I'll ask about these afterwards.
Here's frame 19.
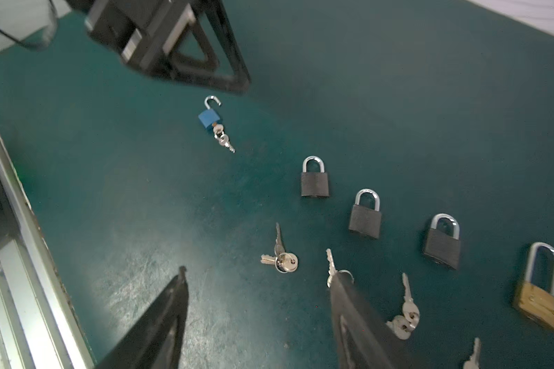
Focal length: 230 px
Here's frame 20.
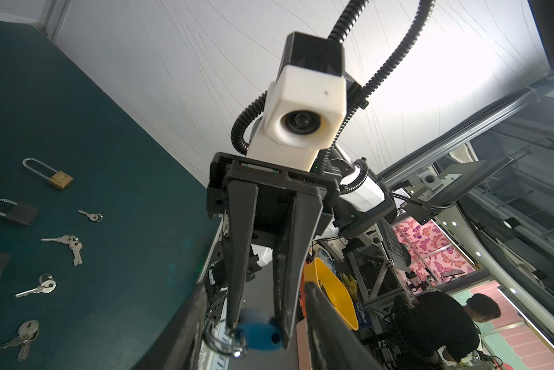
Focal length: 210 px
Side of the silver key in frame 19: right.
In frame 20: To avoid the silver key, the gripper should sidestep right.
